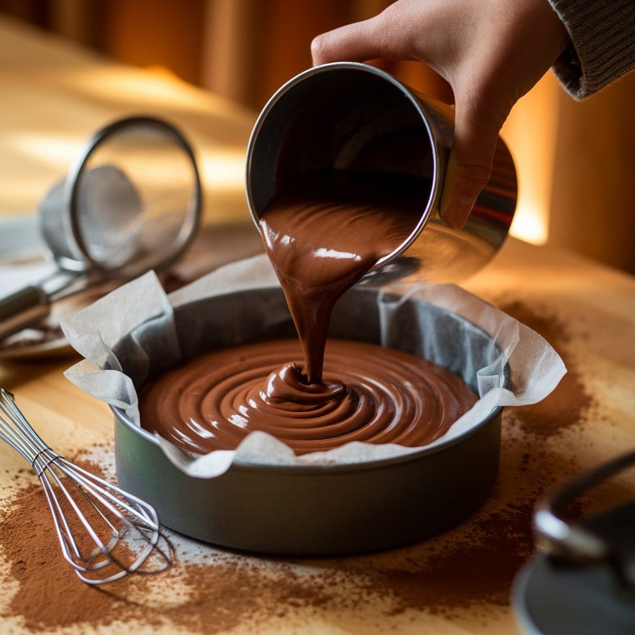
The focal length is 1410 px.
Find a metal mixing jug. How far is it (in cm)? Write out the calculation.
Position in the image: (376, 144)
Opposite edges: (273, 97), (503, 239)
Size in pixels = √((503 − 273)² + (239 − 97)²) = 270 px
Real size ≈ 14.8 cm
Distance = focal length × real size / size in pixels = 1410 × 14.8 / 270 = 77.3 cm
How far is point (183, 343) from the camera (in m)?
0.83
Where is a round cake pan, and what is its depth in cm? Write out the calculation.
Position in the image: (319, 487)
Opposite edges: (115, 456), (500, 433)
Size in pixels = √((500 − 115)² + (456 − 433)²) = 386 px
Real size ≈ 18.4 cm
Distance = focal length × real size / size in pixels = 1410 × 18.4 / 386 = 67.2 cm
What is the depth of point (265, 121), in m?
0.75
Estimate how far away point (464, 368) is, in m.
0.81
